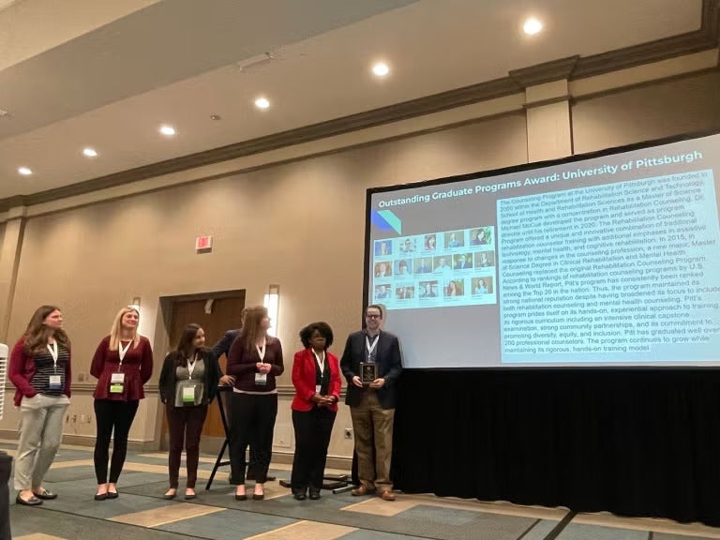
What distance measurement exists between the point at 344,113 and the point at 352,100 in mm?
290

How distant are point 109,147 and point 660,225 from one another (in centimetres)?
644

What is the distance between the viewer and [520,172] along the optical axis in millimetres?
3875

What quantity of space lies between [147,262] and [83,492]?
160 inches

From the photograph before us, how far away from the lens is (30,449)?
3338mm

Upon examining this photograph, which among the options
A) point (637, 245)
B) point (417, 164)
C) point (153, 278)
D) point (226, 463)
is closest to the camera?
point (637, 245)

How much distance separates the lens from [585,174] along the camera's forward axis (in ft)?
11.9

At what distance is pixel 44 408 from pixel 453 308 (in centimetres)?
278

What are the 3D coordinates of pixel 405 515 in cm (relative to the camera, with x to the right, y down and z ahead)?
(27, 148, 321)

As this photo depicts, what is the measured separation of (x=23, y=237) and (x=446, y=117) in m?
7.25

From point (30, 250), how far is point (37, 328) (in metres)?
6.09

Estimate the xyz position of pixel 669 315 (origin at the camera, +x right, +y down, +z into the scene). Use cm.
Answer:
(184, 27, 317)

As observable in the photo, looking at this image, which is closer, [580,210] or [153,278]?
[580,210]

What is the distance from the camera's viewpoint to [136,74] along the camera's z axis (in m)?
4.20

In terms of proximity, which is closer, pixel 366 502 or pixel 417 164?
pixel 366 502

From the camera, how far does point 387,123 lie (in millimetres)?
5855

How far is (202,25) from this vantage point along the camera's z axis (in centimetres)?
355

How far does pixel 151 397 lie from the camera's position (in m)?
6.75

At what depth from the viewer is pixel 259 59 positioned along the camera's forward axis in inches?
197

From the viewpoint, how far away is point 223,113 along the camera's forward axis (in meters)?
6.03

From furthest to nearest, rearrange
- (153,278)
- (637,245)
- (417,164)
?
(153,278) → (417,164) → (637,245)

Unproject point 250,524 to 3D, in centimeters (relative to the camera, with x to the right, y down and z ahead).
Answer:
(-59, 137, 288)

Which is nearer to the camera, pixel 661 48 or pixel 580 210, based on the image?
pixel 580 210
